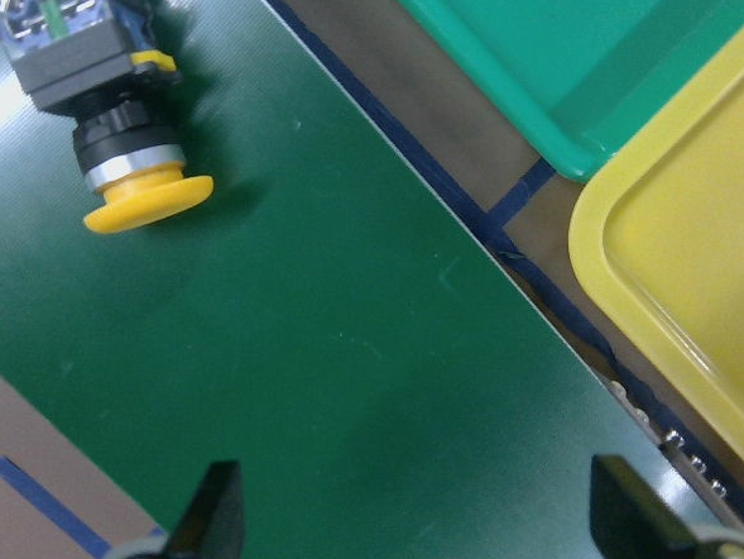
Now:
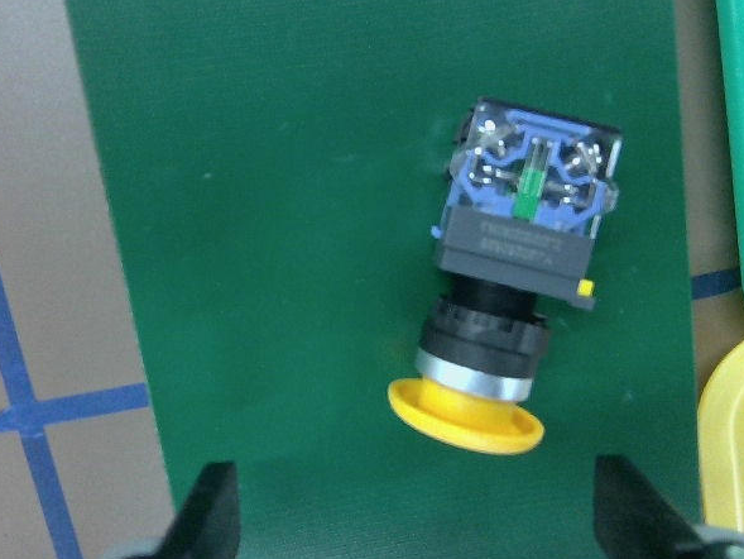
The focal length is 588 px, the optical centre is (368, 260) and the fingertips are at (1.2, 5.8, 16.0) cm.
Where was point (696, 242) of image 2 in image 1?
[498, 161]
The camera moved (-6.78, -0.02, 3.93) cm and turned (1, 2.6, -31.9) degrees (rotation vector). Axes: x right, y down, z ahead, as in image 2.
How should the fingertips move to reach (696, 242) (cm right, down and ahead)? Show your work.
In image 1: (498, 161)
Lens distortion: small
Without the rotation = (498, 161) rotated by (-1, -2.6, 31.9) degrees = (501, 247)
Parallax in x = 501 - 696 = -195 px
Pixels from centre = 501 - 368 = 133 px
Depth = (focal length * move right - pixels from centre * move ahead) / parallax = (588 * (-6.78) - 133 * 3.93) / (-195) = (-3986.64 - 522.69) / (-195) = -4509.33 / (-195) = 23.1 cm
Right of the camera = (x - centre x) * depth / focal length = (696 - 368) * 23.1 / 588 = 12.9 cm
Down from the camera = (y - centre y) * depth / focal length = (242 - 260) * 23.1 / 588 = -0.7 cm
Offset = (right, down, depth) - fingertips = (12.9, -0.7, 23.1) - (1.2, 5.8, 16.0) = (11.7, -6.5, 7.1) cm
Would closing now pinch that exact spot? no
